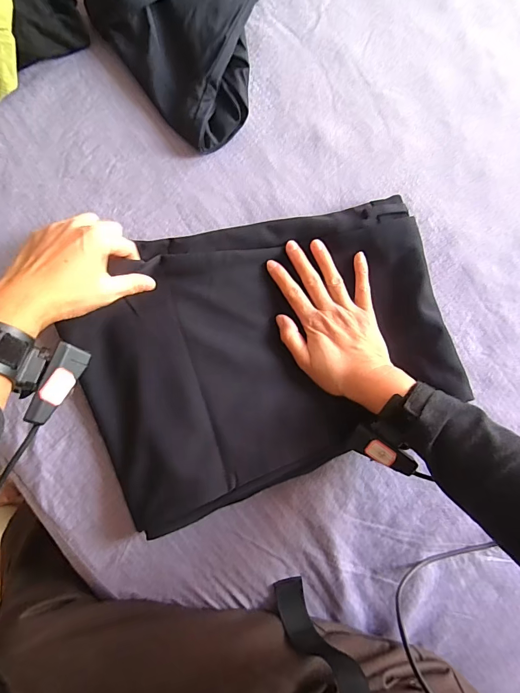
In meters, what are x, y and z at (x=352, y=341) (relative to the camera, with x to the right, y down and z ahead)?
(0.096, -0.005, 0.397)

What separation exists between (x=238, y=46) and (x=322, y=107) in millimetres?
110

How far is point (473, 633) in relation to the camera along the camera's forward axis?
0.437 m

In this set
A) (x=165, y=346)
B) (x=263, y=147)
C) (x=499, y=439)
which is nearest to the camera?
(x=499, y=439)

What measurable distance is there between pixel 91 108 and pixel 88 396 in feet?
1.020

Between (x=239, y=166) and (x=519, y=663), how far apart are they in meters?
0.644

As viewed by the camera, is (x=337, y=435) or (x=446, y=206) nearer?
(x=337, y=435)

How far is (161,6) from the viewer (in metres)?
0.391

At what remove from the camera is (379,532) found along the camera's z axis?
1.409 ft

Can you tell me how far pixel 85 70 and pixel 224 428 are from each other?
413mm

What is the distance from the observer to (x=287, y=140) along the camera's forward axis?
17.13 inches

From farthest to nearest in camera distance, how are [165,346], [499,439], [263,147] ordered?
[263,147] > [165,346] > [499,439]

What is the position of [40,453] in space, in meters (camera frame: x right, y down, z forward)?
(-0.229, 0.112, 0.400)

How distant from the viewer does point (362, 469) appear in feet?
1.413

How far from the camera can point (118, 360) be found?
390 mm

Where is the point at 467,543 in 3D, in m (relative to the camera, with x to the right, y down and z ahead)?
(0.231, 0.220, 0.428)

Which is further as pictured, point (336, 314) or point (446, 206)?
point (446, 206)

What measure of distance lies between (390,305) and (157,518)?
0.324 m

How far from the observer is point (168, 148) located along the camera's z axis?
0.423 metres

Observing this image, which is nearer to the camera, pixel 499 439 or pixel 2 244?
pixel 499 439

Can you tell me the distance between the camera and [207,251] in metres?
0.405

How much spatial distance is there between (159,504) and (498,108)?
1.926ft

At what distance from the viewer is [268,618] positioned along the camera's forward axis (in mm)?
418
